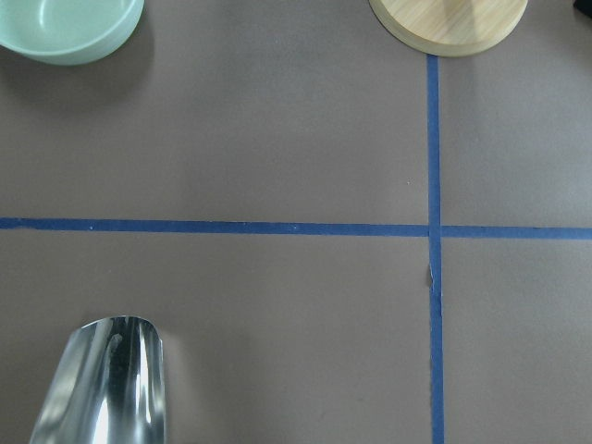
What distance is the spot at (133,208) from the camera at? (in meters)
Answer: around 0.358 metres
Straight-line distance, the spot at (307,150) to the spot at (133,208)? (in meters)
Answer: around 0.155 metres
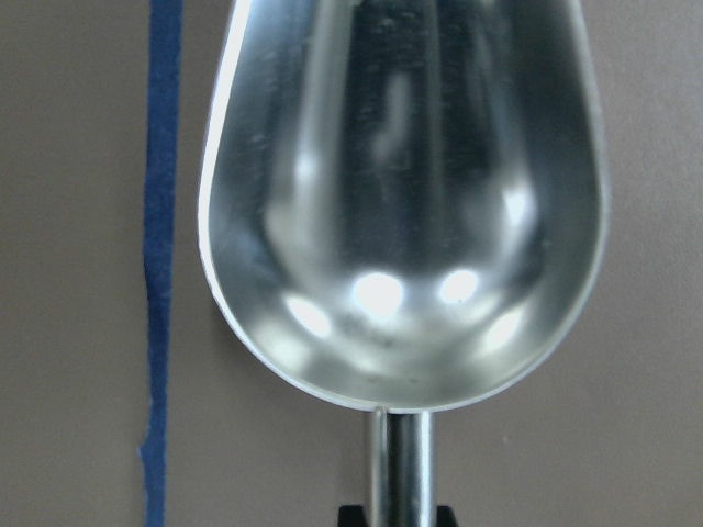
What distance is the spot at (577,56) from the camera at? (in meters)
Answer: around 0.153 metres
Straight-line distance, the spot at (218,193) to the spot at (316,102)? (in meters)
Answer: around 0.036 metres
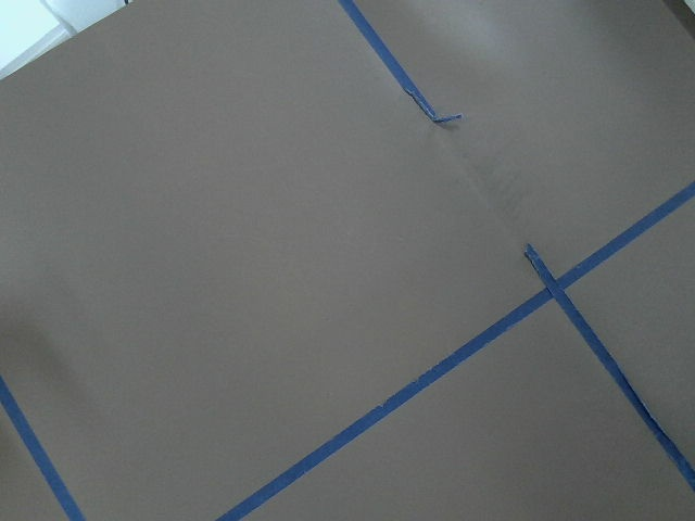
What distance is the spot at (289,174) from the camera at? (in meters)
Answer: around 0.411 metres
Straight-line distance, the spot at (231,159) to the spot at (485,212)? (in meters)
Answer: around 0.211 metres
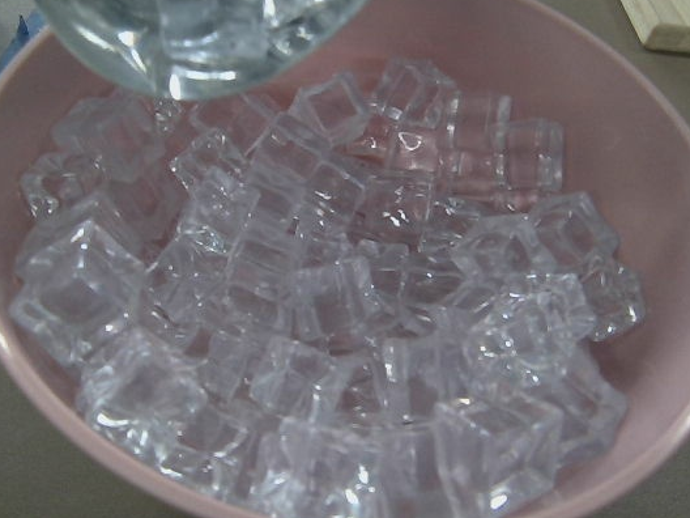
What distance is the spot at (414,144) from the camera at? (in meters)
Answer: around 0.230 metres
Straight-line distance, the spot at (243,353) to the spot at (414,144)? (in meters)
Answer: around 0.108 metres
